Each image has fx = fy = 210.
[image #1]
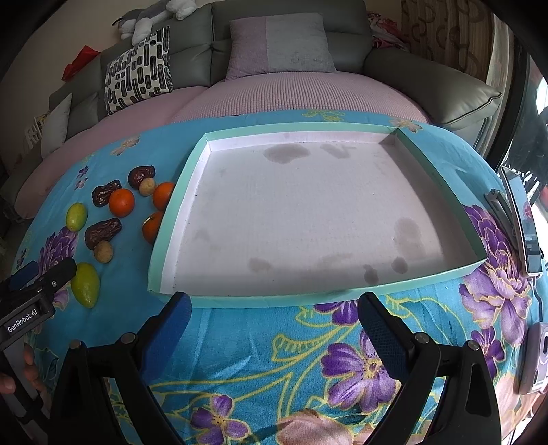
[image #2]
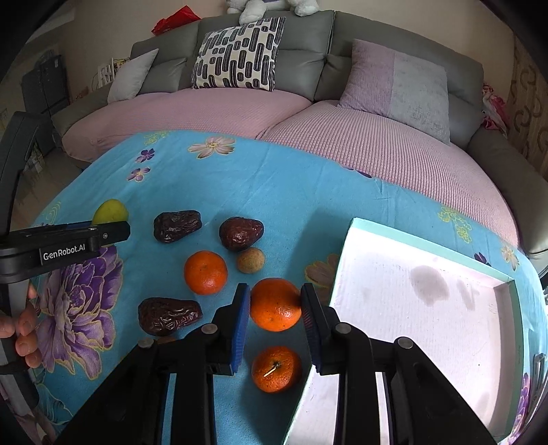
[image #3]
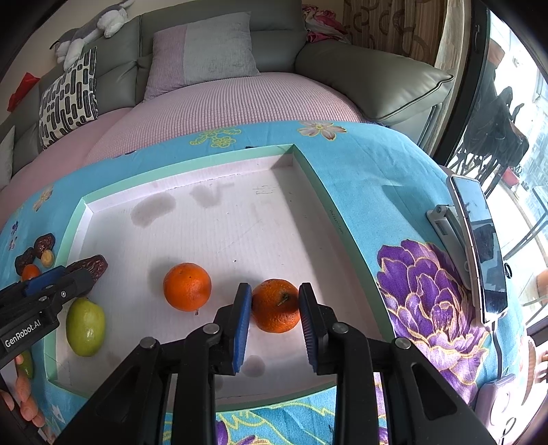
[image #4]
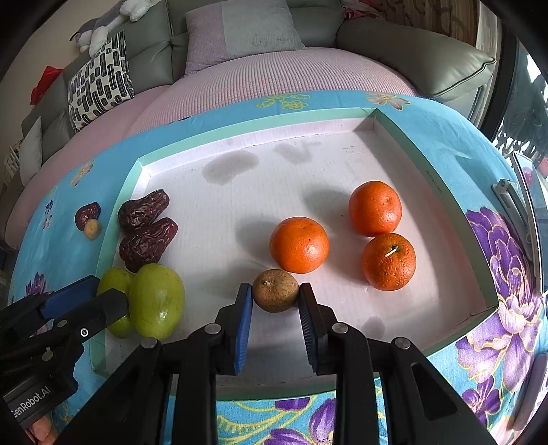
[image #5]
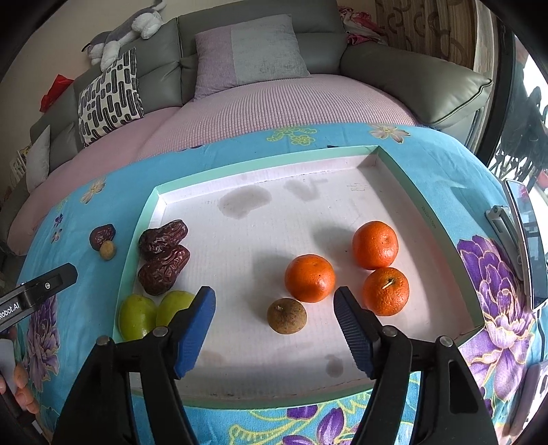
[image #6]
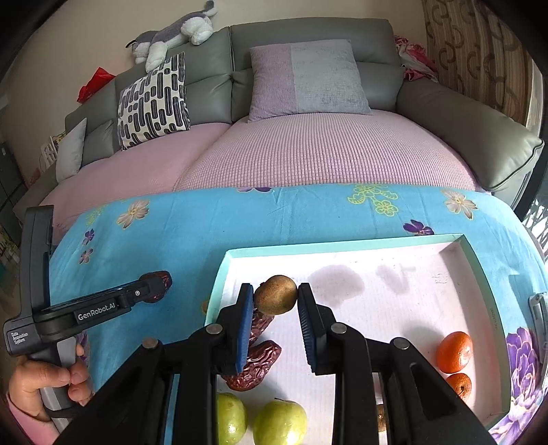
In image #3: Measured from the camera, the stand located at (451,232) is 17.7 centimetres away.
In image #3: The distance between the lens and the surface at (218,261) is 16.8 centimetres.
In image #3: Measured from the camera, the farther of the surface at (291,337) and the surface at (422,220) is the surface at (422,220).
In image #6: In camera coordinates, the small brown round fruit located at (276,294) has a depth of 11.2 centimetres.
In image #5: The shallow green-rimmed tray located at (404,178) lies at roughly 18.4 centimetres from the camera.
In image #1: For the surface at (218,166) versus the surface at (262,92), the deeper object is the surface at (262,92).
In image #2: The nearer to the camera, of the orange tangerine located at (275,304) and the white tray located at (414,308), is the orange tangerine.
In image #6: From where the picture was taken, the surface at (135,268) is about 25.4 centimetres away.
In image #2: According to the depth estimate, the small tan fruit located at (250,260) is 18.1 centimetres from the camera.
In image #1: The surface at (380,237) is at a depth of 17.0 centimetres.
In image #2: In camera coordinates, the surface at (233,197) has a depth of 25.2 centimetres.
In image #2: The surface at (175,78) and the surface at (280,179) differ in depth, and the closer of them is the surface at (280,179).
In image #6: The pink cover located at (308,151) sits 39.6 centimetres from the camera.
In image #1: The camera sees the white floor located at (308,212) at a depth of 19.3 centimetres.
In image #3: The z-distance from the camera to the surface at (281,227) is 18.8 centimetres.
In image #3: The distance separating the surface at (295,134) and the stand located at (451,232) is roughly 25.5 centimetres.
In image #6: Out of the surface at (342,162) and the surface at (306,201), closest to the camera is the surface at (306,201).
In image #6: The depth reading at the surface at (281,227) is 26.6 centimetres.
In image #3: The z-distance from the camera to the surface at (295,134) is 29.0 centimetres.
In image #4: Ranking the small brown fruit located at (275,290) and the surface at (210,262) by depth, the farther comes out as the surface at (210,262).
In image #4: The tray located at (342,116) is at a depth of 19.2 centimetres.
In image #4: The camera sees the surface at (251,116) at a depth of 25.0 centimetres.
